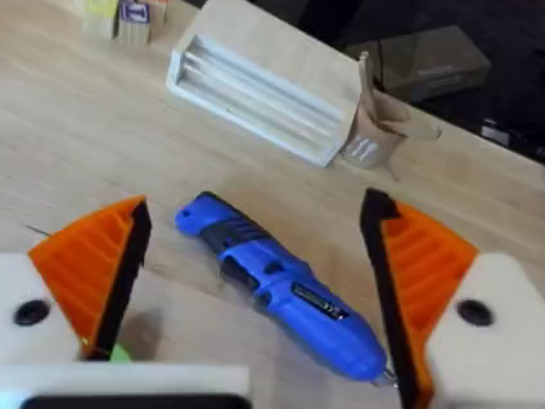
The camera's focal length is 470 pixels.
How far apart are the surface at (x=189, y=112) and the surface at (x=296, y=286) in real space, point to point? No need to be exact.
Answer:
Estimated: 22 cm.
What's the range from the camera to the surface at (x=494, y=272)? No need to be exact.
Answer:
13 cm.
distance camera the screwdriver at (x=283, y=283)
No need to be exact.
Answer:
38 cm from the camera.
